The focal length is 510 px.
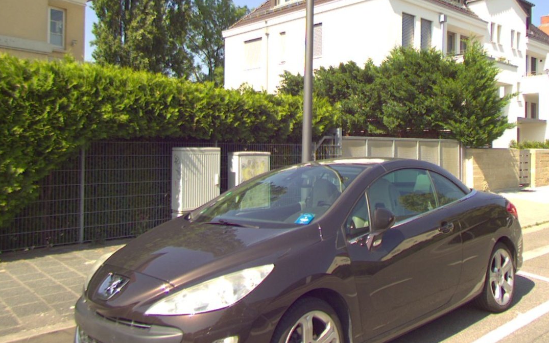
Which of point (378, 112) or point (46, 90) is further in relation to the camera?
point (378, 112)

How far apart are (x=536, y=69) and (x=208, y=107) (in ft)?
93.2

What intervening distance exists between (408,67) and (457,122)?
208 cm

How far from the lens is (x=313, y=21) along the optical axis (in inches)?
267

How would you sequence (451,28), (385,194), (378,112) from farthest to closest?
(451,28), (378,112), (385,194)

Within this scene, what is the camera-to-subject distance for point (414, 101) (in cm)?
1524

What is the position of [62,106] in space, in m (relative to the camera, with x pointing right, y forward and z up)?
(-2.83, 6.68, 0.84)

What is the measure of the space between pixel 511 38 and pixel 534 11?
628 centimetres

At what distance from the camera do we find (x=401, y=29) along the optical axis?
73.3ft

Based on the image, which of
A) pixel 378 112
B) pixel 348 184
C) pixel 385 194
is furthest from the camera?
pixel 378 112

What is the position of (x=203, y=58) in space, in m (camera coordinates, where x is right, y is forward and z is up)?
(-8.30, 58.38, 12.75)

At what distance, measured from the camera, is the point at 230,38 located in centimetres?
3030

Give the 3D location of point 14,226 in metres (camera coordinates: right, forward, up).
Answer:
(-3.62, 7.07, -0.72)

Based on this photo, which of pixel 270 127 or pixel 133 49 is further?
pixel 133 49

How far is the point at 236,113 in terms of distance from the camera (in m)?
8.83

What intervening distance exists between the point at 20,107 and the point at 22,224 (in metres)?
1.95

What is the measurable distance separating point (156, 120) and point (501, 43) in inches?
1043

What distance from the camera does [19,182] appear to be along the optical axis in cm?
640

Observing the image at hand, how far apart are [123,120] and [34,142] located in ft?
4.16

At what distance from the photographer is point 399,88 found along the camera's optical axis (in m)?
15.4

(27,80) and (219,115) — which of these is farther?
(219,115)

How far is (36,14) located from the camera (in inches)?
586

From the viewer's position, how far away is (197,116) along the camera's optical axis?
27.3ft
